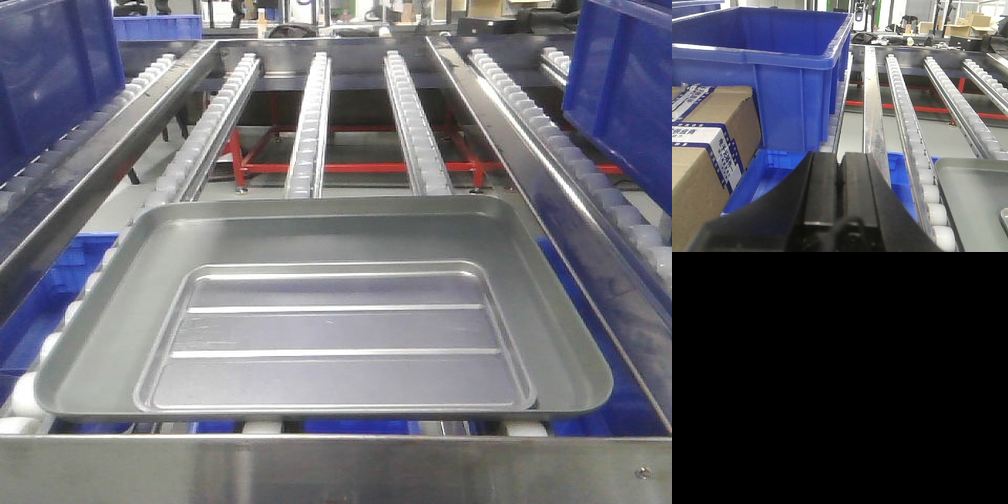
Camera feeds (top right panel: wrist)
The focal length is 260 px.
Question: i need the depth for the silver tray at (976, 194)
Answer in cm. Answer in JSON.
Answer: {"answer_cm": 37.9}

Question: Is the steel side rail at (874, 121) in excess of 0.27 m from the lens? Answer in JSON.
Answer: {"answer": true}

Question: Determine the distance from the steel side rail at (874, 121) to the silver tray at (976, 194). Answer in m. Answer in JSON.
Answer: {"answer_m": 0.215}

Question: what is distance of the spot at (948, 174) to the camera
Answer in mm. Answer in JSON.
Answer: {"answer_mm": 409}

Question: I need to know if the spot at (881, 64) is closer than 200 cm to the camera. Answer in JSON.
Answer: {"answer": true}

